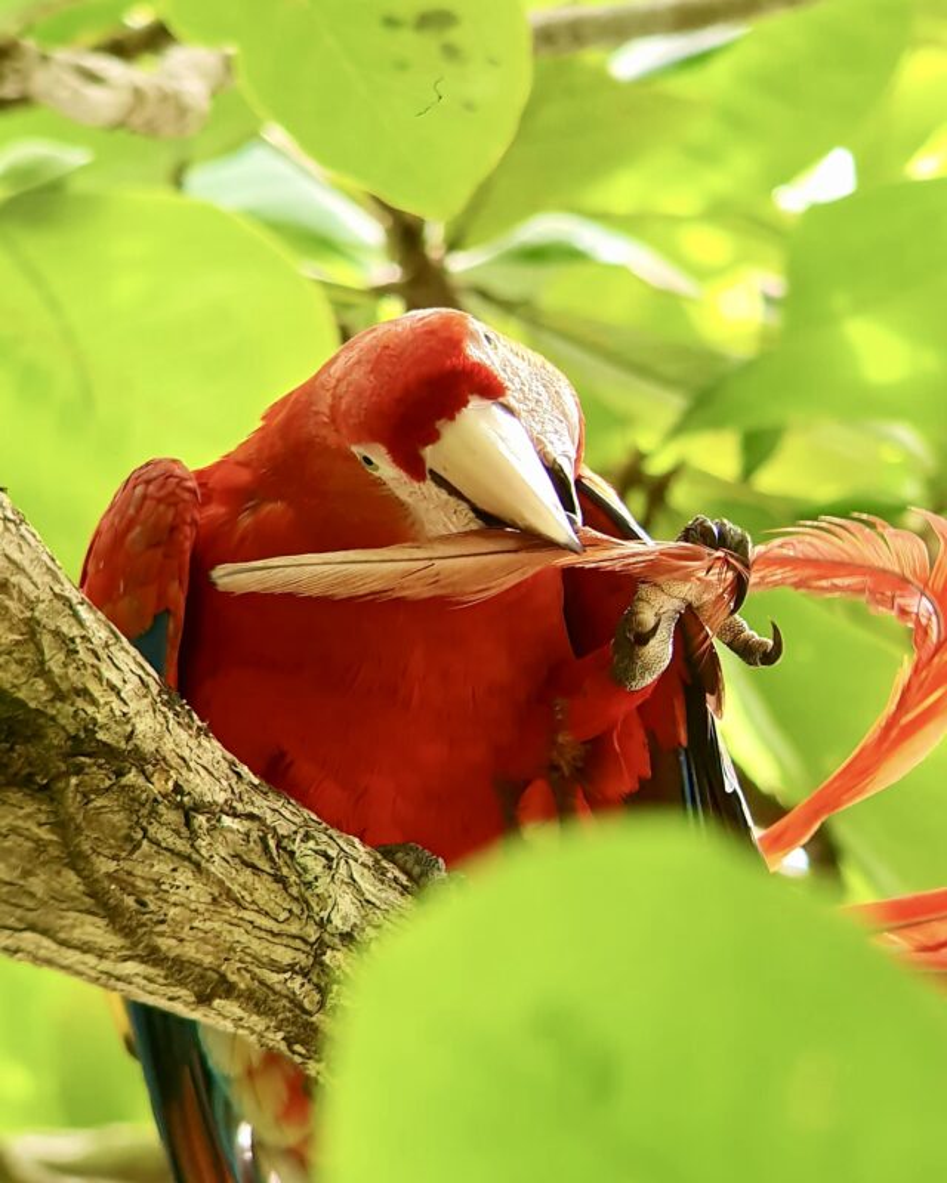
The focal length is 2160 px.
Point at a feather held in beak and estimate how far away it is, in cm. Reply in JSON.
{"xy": [486, 570], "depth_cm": 85.7}
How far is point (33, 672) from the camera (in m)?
0.75
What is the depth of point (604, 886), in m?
0.55
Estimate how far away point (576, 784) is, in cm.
105.9
